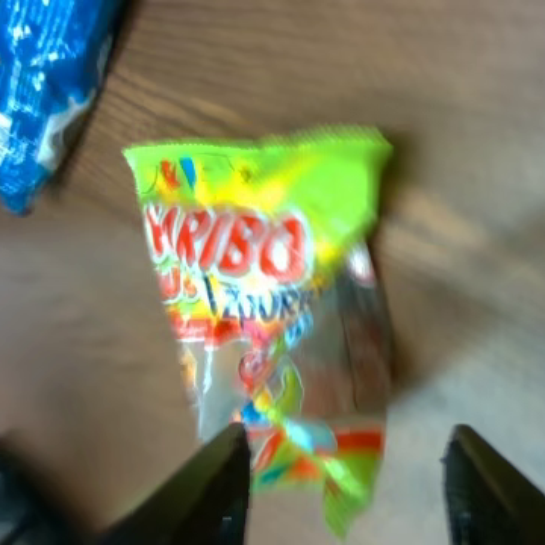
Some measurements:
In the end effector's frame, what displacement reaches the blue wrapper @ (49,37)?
Left by 13.4 centimeters / up by 7.6 centimeters / forward by 16.8 centimeters
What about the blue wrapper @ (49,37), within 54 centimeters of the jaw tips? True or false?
True
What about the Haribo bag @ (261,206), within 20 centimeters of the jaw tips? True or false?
True
